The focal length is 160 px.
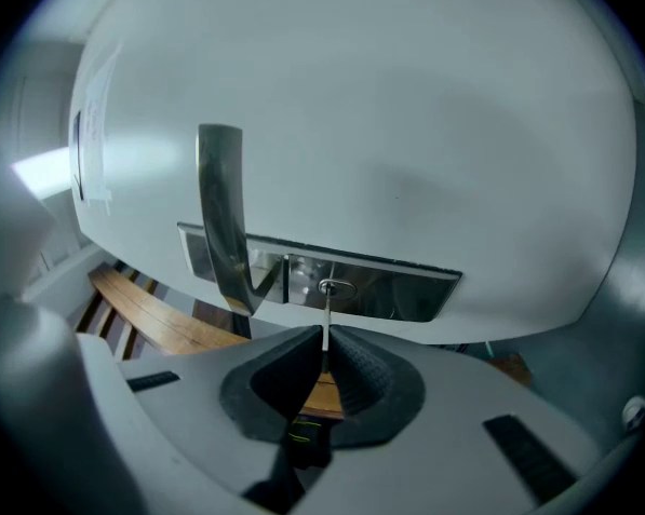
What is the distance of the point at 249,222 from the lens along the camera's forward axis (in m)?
0.159

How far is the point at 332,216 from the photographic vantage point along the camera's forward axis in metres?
0.147

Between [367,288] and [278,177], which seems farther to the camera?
[367,288]

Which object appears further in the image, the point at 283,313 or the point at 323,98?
the point at 283,313

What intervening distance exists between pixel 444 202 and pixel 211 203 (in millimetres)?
184

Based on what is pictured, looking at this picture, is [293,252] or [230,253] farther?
[293,252]

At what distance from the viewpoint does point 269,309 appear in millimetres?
217

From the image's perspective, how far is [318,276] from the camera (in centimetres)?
16.5

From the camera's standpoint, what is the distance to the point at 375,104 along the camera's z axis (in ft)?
0.315

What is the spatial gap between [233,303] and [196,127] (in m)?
0.184

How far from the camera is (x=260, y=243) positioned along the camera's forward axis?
0.159 metres

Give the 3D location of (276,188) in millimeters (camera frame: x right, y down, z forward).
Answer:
(-43, -64, 140)

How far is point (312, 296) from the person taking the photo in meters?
0.177

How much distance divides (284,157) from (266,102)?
5.5 centimetres

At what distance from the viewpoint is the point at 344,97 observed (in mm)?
97

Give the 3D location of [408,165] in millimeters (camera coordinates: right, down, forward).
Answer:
(73, -77, 116)

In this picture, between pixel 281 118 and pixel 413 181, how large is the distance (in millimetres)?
127

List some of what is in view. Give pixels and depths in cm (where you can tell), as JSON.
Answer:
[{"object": "oval keyhole", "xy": [331, 288], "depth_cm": 17.0}, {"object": "lock plate", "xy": [400, 290], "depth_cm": 16.3}, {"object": "thin silver key", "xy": [325, 321]}, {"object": "handle", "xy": [223, 218], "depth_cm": 8.8}]
